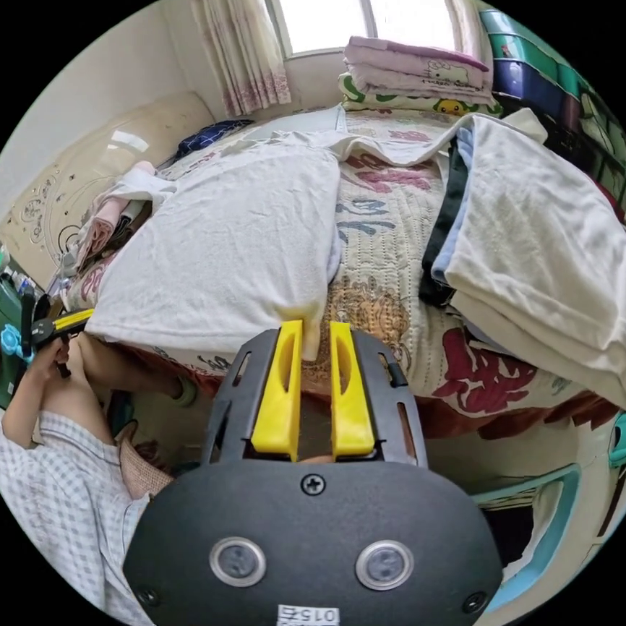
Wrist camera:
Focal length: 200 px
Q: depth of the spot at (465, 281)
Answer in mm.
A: 135 mm
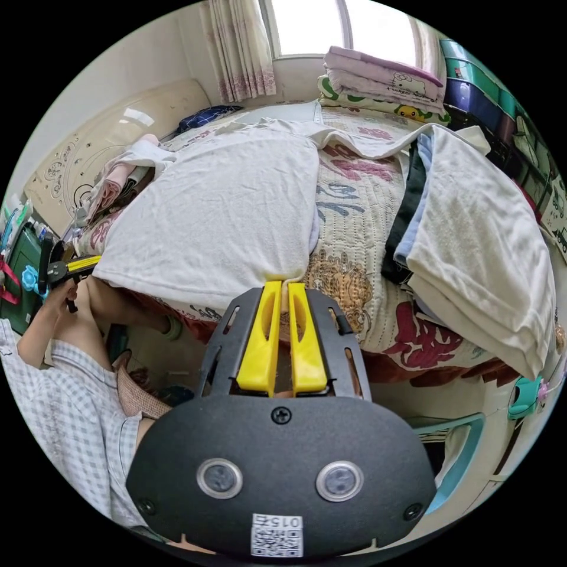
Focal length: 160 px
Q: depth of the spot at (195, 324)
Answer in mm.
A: 353 mm
